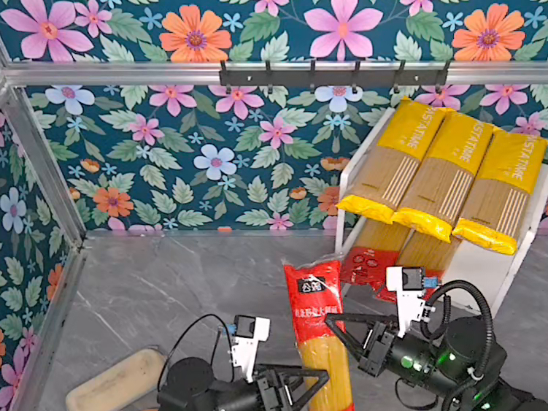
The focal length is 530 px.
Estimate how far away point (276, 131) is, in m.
1.068
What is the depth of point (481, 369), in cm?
57.8
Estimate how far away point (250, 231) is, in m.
1.255
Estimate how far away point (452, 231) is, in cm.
75.1
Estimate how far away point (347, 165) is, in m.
0.828
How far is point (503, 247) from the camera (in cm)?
73.4
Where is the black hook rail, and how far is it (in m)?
(402, 76), 0.936 m
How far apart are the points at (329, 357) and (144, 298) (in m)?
0.540
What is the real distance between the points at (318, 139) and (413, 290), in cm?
51.3
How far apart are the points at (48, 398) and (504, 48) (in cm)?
103.1
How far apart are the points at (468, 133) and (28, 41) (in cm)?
76.5
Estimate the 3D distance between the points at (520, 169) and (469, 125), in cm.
12.6
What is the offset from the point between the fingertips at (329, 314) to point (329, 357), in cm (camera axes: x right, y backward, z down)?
0.0, 0.1, 5.9
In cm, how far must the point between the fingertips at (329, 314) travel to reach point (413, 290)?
12.4
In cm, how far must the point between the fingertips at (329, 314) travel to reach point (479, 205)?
27.2
